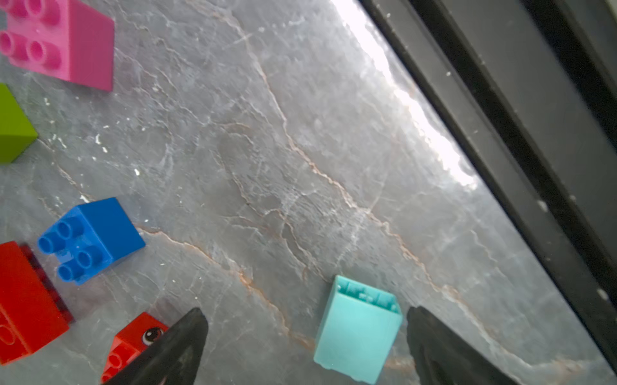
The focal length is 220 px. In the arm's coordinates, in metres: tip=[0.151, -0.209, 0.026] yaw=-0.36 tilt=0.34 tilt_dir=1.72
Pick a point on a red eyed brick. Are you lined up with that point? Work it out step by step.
Red eyed brick: pixel (134, 336)
Where the gripper would land: (313, 286)
Offset right in the picture ≈ -0.103 m
Offset up in the picture ≈ -0.030 m
Picture right, in the arm's axes = (cos(yaw), sin(yaw)) = (cos(-0.36), sin(-0.36)) = (0.936, -0.352)
Picture up, in the arm's axes = (-sin(yaw), cos(yaw)) = (0.352, 0.936)
Move = offset right * picture right + offset up * picture up = -0.103 * (0.936, -0.352) + (-0.030) * (0.352, 0.936) = (-0.107, 0.008) m
Goal = tip + move = (0.151, -0.209) + (-0.107, 0.008) = (0.044, -0.201) m
Length of the move = sqrt((-0.107)^2 + 0.008^2) = 0.107 m
Lined up (within 0.02 m)? 0.107 >= 0.02, so no
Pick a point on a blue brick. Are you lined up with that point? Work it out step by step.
Blue brick: pixel (90, 239)
Where the gripper would land: (313, 286)
Offset right in the picture ≈ -0.111 m
Offset up in the picture ≈ 0.026 m
Picture right, in the arm's axes = (cos(yaw), sin(yaw)) = (cos(-0.36), sin(-0.36)) = (0.936, -0.352)
Picture up, in the arm's axes = (-sin(yaw), cos(yaw)) = (0.352, 0.936)
Move = offset right * picture right + offset up * picture up = -0.111 * (0.936, -0.352) + 0.026 * (0.352, 0.936) = (-0.095, 0.063) m
Goal = tip + move = (0.151, -0.209) + (-0.095, 0.063) = (0.056, -0.146) m
Length of the move = sqrt((-0.095)^2 + 0.063^2) = 0.114 m
Lined up (within 0.02 m)? 0.114 >= 0.02, so no
